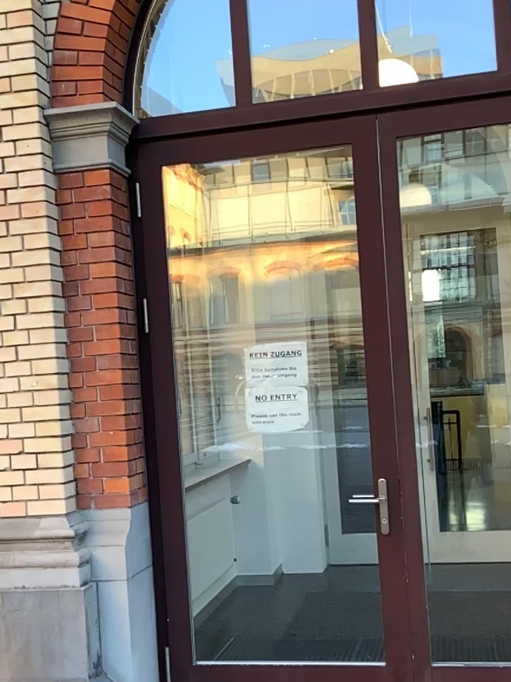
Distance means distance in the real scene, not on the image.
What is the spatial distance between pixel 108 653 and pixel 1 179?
2152 mm

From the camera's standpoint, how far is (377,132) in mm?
4380

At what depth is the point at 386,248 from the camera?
14.6ft

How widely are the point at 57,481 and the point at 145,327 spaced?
81 cm

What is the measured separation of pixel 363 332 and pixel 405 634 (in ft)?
4.47

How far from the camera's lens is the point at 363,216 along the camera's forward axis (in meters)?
4.47

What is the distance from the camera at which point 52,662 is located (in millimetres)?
4206

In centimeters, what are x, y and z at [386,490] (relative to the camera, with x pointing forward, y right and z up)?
(436, 58, -66)

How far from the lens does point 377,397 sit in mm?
4411

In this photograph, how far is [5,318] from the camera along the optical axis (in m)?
4.38

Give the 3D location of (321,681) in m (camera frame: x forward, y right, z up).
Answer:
(4.43, 0.30, -1.55)

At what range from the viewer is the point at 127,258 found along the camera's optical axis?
15.1 ft

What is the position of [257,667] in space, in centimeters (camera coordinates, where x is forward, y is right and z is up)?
(452, 1, -151)

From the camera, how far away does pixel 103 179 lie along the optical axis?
15.0 feet

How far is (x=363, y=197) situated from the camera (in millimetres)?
4453
